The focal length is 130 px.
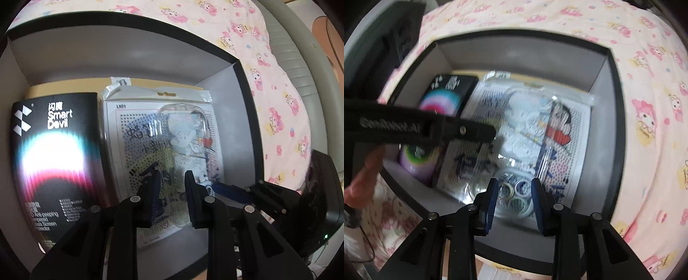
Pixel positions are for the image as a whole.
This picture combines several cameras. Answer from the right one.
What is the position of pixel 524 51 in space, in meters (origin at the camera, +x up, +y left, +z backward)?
(0.142, -0.015, -0.158)

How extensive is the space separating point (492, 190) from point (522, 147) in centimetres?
6.8

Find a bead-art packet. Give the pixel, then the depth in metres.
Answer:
[565,140], 0.146 metres

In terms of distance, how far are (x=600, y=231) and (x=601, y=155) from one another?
0.265 ft

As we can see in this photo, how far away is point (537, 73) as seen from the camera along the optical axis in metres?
0.195

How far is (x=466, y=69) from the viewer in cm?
22.9

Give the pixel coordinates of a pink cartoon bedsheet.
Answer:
[655, 107]

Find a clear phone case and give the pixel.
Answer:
(527, 133)

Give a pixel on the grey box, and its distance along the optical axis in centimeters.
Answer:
(617, 129), 8.7 centimeters

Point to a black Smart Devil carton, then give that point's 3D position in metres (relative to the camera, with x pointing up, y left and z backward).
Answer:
(444, 97), at (0.081, 0.111, -0.181)

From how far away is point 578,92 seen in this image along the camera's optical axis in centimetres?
17.0

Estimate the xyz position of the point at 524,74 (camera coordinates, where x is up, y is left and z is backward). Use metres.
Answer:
(0.127, -0.019, -0.205)

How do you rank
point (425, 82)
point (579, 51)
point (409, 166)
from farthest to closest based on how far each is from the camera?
point (425, 82) → point (409, 166) → point (579, 51)

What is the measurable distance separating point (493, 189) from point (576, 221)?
0.214ft

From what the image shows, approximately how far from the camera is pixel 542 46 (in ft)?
0.458

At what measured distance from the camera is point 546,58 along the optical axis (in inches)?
6.29

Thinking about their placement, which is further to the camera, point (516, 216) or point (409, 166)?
point (409, 166)

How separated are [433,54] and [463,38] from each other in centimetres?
7.6

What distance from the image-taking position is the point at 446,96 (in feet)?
0.593

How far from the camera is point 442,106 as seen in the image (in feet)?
0.582

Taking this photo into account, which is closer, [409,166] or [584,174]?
[584,174]

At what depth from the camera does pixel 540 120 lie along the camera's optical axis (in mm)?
155
